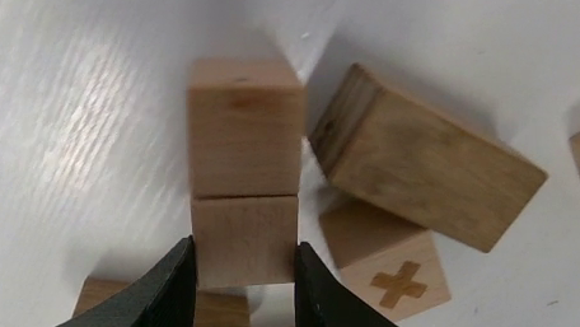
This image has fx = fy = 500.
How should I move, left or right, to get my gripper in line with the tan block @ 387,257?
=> right
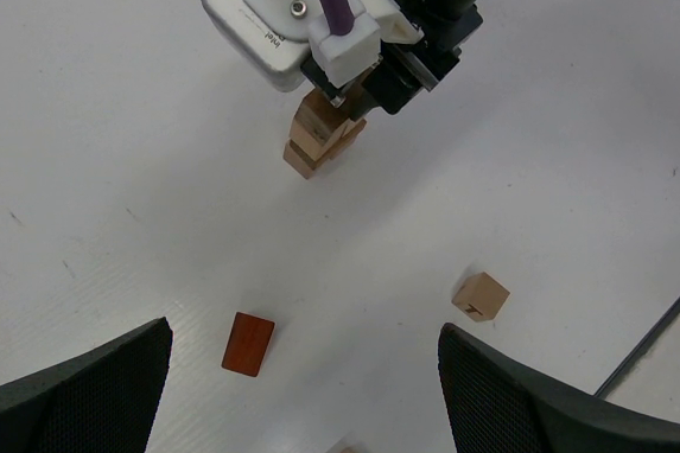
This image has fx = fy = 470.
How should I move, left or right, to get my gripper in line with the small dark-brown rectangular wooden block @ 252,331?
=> left
